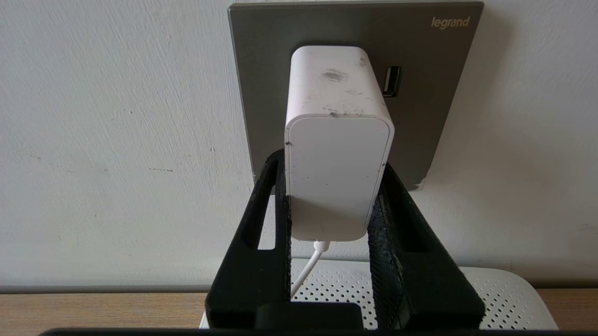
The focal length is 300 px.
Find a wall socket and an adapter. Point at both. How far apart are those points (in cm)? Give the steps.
Wall socket: pixel (434, 116), depth ~ 13.8 cm
Adapter: pixel (333, 140), depth ~ 8.7 cm
Gap in the image plane ~ 5.6 cm
Depth gap = 13.8 - 8.7 = 5.1 cm
Distance = sqrt(gap in the image plane**2 + depth gap**2) = sqrt(5.6**2 + 5.1**2) = 7.6 cm
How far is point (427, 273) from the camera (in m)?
0.07
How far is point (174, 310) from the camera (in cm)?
23.6
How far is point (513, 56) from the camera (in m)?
0.13
